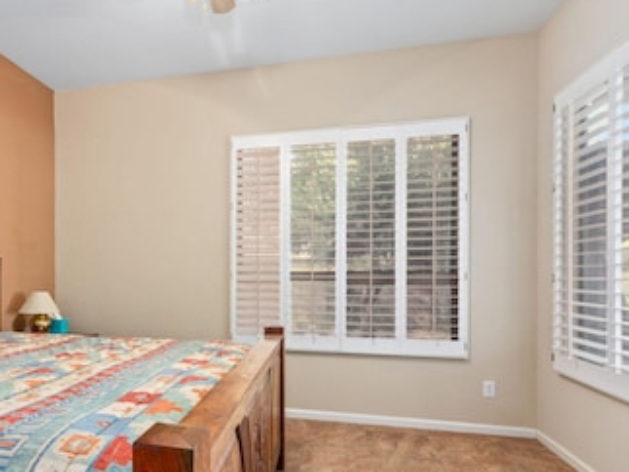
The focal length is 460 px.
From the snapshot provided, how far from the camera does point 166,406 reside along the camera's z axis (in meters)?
1.20

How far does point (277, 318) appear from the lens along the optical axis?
3.61 metres

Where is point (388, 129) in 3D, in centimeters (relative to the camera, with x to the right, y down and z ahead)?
(47, -74, 371)

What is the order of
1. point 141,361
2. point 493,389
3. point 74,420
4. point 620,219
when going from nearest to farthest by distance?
point 74,420 < point 141,361 < point 620,219 < point 493,389

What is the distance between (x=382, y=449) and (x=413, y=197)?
1.77 metres

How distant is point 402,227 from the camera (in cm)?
361

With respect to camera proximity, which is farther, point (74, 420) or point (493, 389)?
point (493, 389)

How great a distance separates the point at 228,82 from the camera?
3.85m

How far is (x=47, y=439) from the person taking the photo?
0.86 meters

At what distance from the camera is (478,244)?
3.62m

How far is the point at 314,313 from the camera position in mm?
3608

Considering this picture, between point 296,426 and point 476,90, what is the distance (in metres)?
2.71

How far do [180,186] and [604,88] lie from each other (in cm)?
273

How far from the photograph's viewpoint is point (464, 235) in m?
3.60

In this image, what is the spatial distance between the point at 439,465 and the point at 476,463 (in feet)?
0.78

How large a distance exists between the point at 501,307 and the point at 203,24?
111 inches

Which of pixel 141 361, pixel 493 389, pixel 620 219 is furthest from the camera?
pixel 493 389

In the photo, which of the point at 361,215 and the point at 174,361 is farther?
the point at 361,215

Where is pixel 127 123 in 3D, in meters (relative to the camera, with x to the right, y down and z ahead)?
(-1.64, -0.96, 3.85)

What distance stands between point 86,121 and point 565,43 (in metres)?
3.49

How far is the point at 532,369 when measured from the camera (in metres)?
3.52

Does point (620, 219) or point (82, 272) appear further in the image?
point (82, 272)

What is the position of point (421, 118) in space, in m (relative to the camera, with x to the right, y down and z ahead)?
(0.70, -0.81, 3.72)
